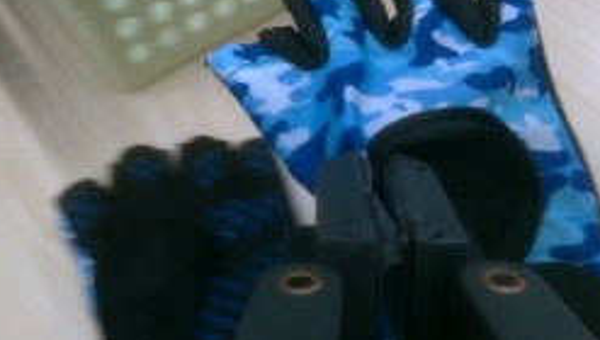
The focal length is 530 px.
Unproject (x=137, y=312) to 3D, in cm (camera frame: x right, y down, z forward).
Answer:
(-5.6, 4.9, 18.5)

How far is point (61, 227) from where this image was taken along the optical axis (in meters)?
0.220

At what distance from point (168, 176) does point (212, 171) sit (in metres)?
0.018

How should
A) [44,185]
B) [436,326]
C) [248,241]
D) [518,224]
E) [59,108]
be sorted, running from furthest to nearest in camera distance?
1. [59,108]
2. [44,185]
3. [248,241]
4. [518,224]
5. [436,326]

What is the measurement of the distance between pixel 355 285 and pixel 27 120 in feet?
0.732

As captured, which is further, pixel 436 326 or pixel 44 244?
pixel 44 244

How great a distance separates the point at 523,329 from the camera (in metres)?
0.060

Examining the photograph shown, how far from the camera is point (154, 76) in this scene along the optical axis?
0.827 feet

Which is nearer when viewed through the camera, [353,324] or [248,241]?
[353,324]

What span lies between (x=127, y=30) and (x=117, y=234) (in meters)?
0.085

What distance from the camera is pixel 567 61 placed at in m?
0.251

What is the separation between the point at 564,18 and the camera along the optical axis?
266 mm

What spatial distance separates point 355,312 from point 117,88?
0.212m

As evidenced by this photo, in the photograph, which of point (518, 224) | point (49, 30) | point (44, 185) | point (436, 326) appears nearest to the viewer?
point (436, 326)

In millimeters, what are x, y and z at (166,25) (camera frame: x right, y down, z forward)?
(-59, -64, 234)

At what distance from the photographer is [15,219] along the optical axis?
223 mm

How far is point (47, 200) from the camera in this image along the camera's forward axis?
0.227 m

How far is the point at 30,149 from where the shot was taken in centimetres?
24.1

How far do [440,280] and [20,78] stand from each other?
0.826 feet

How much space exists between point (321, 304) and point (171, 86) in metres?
0.208

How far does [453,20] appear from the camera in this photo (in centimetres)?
13.9

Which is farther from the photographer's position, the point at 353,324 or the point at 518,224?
the point at 518,224

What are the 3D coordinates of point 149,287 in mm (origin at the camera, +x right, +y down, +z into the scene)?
(-52, 41, 187)
